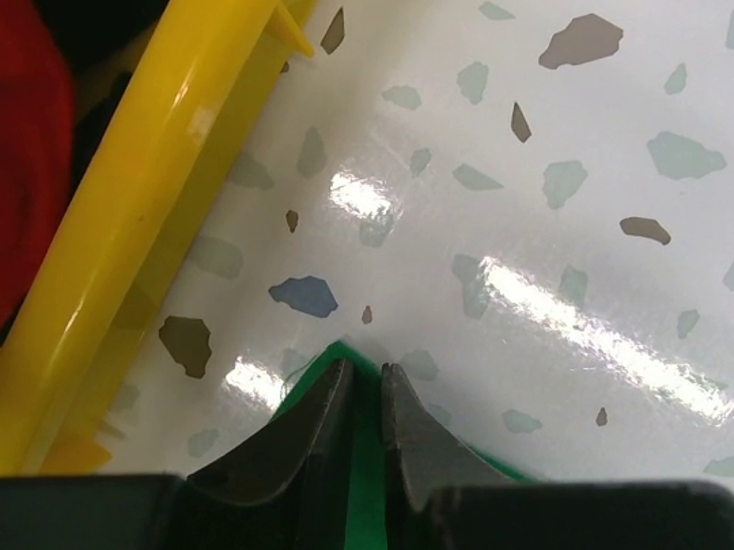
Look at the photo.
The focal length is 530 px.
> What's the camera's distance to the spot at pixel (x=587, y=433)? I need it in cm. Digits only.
14.5
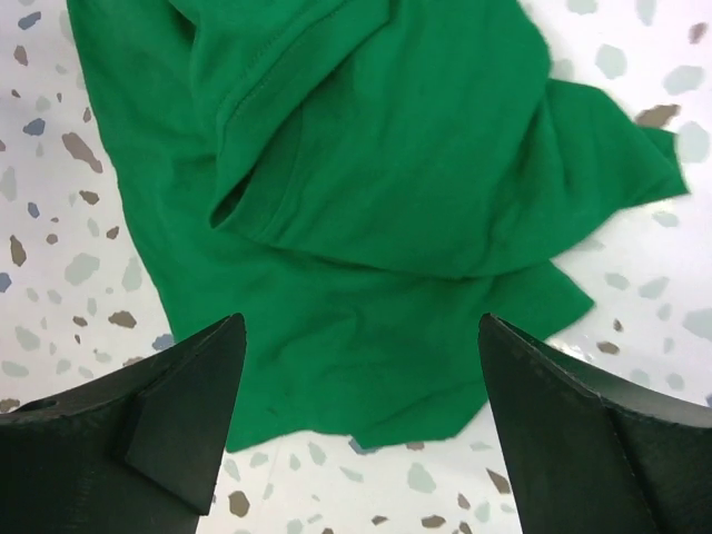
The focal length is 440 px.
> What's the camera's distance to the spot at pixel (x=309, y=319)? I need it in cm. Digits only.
22.5
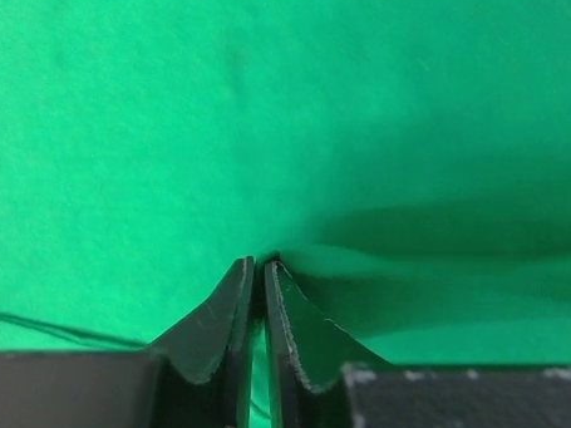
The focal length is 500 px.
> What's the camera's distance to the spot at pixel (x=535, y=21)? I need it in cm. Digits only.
12.4
